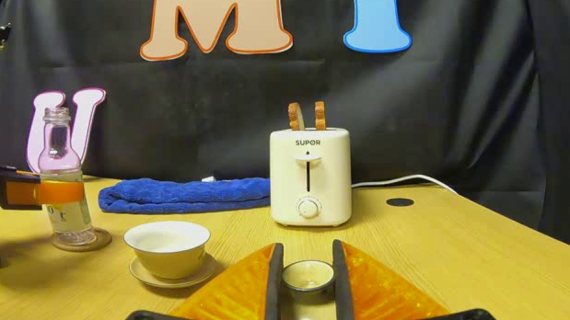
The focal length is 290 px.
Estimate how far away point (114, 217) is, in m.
0.423
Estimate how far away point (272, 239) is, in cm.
39.7
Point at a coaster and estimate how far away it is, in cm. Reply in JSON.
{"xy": [205, 270], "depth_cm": 25.6}
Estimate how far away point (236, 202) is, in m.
0.545
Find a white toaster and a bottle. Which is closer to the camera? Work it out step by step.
White toaster: pixel (308, 151), depth ≈ 43.8 cm
Bottle: pixel (71, 222), depth ≈ 26.6 cm
Compare the depths: 26.6 < 43.8
Answer: bottle
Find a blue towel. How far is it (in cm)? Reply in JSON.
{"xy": [140, 197], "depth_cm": 47.3}
